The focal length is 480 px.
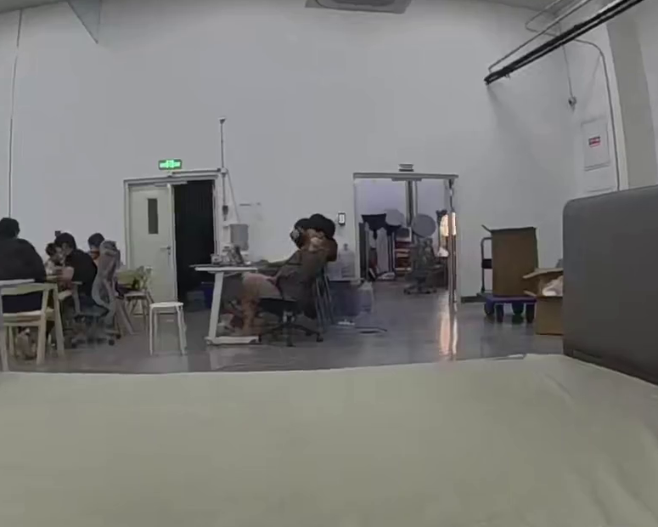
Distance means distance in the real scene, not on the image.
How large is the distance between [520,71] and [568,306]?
305.94 inches

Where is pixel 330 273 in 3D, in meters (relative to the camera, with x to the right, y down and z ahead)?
(0.024, 0.128, 6.412)

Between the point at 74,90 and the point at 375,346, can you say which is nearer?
the point at 375,346

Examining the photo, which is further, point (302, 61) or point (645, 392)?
point (302, 61)

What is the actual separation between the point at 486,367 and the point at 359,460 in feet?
2.449

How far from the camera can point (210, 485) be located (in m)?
0.658

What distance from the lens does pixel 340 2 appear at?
170.61 inches

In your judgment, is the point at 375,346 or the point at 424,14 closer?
the point at 375,346

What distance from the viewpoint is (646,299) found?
1.114m

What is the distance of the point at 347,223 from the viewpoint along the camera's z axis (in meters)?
7.427

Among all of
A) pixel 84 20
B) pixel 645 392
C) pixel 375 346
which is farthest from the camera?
pixel 84 20

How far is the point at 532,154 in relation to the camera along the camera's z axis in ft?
25.938

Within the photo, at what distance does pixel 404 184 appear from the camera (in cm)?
778.1

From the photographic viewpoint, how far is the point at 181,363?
3762mm

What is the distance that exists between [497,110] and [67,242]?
6941mm

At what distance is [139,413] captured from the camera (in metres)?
0.994

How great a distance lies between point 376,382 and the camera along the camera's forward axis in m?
1.265

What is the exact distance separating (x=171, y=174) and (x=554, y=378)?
263.08 inches

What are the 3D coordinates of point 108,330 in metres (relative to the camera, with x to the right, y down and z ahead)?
(-2.328, 0.692, 4.719)

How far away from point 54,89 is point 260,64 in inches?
131.16

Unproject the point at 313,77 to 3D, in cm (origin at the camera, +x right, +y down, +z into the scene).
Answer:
(-19.8, -293.6, 731.6)

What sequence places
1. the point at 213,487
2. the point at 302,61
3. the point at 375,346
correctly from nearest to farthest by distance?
the point at 213,487
the point at 375,346
the point at 302,61

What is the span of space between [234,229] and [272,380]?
5797mm
